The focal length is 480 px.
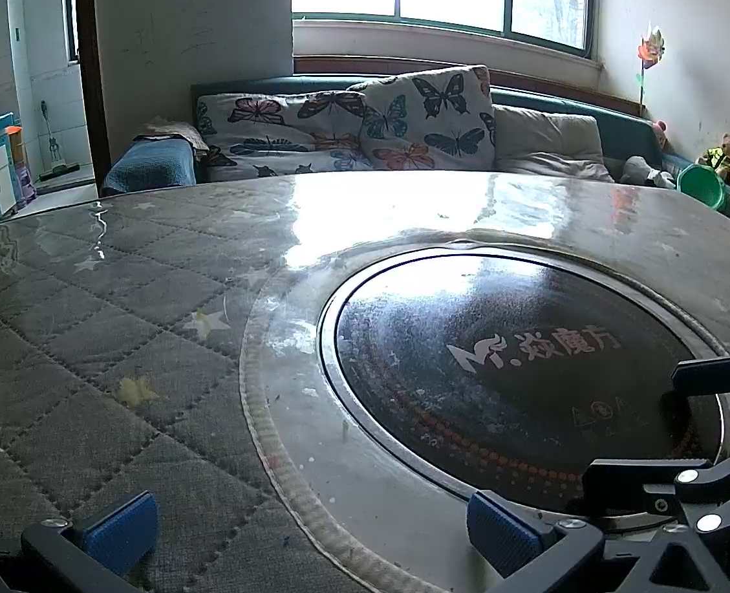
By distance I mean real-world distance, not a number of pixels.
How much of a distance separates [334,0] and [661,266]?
8.370ft

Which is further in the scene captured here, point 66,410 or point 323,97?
point 323,97

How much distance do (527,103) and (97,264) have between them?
2106 mm

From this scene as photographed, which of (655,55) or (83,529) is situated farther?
(655,55)

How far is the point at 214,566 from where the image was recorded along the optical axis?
12.2 centimetres

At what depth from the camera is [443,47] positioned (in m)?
2.402

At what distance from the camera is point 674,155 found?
7.003ft

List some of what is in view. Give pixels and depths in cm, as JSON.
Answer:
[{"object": "heater plate", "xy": [505, 378], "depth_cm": 21.9}, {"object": "grey quilted star-print table cover", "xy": [7, 378], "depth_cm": 19.0}]

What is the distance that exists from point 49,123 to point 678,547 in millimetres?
4518

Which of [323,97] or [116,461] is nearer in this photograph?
[116,461]

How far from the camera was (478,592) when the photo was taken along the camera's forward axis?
12.3 cm

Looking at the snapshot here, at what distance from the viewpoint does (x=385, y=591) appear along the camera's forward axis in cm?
12.0

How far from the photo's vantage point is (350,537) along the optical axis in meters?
0.138

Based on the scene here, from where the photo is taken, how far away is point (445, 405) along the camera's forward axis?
0.200 m

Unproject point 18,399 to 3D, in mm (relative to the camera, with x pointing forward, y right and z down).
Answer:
(178, -162, 42)

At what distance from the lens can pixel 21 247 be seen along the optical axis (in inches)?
13.52

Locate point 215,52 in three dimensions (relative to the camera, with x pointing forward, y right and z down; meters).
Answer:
(1.657, -0.549, -0.994)

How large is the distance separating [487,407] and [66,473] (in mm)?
176
